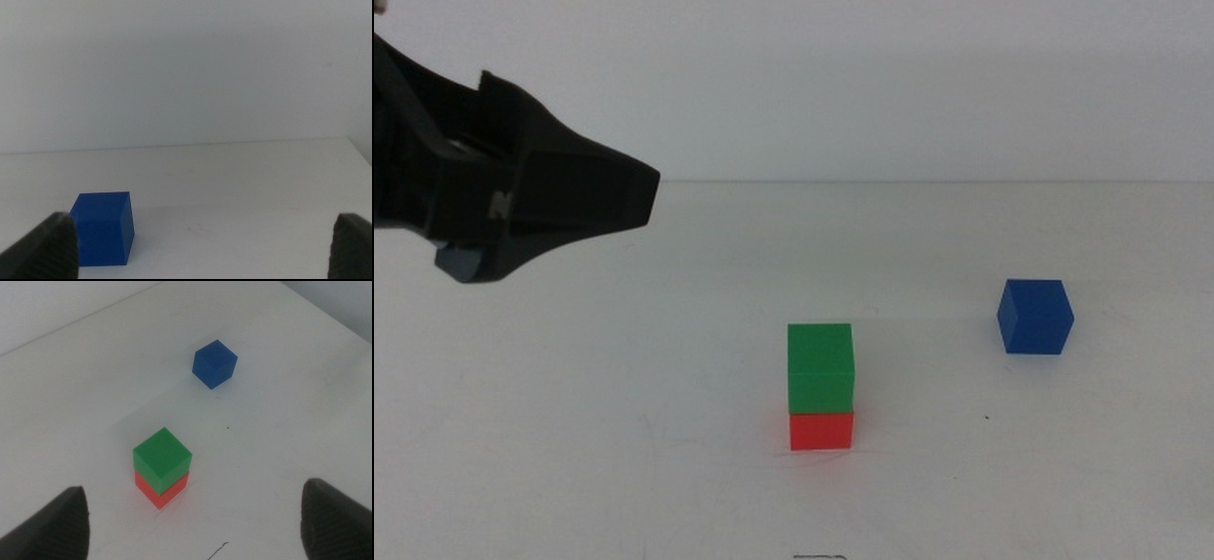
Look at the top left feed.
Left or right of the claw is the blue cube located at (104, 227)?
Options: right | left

left

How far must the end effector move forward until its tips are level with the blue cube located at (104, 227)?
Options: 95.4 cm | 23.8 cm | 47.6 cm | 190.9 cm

23.8 cm

